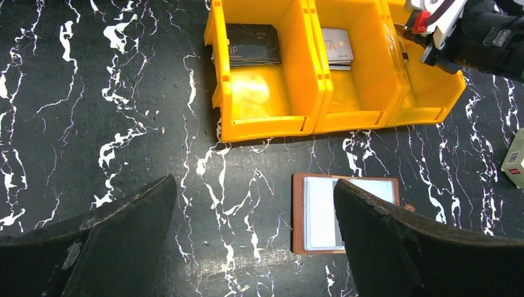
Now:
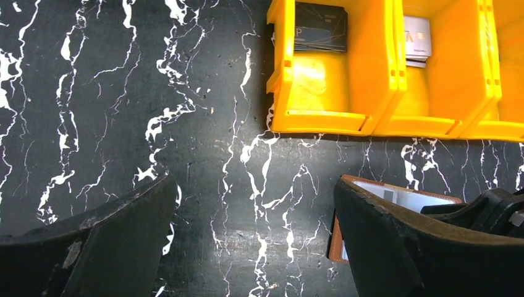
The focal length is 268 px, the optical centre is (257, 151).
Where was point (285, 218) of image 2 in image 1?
[247, 221]
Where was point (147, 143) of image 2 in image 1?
[102, 170]
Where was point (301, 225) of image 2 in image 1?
[263, 225]
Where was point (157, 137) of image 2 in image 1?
[111, 163]
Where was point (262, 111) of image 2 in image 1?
[211, 125]
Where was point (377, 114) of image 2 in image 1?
[313, 113]
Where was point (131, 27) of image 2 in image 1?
[71, 60]
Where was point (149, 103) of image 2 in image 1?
[98, 131]
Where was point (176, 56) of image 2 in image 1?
[121, 83]
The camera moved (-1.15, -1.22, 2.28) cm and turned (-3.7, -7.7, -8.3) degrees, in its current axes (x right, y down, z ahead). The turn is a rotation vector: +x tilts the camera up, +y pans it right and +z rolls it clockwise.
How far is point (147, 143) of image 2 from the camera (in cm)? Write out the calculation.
Match in image 1: (102, 170)
Lens distortion: small
With the camera's turn undone = (102, 170) rotated by (3.7, 7.7, 8.3) degrees = (147, 133)
Shift in y = 133 - 143 = -10 px
Pixels from centre = 133 - 151 = -18 px
Depth = (focal length * move down - pixels from centre * move ahead) / shift = (268 * (-1.22) - (-18) * 2.28) / (-10) = (-326.96 - (-41.04)) / (-10) = -285.92 / (-10) = 28.6 cm
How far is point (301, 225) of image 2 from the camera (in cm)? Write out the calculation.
Match in image 1: (263, 225)
Lens distortion: small
With the camera's turn undone = (263, 225) rotated by (3.7, 7.7, 8.3) degrees = (289, 210)
Shift in y = 210 - 225 = -15 px
Pixels from centre = 210 - 151 = 59 px
Depth = (focal length * move down - pixels from centre * move ahead) / shift = (268 * (-1.22) - 59 * 2.28) / (-15) = (-326.96 - 134.52) / (-15) = -461.48 / (-15) = 30.8 cm
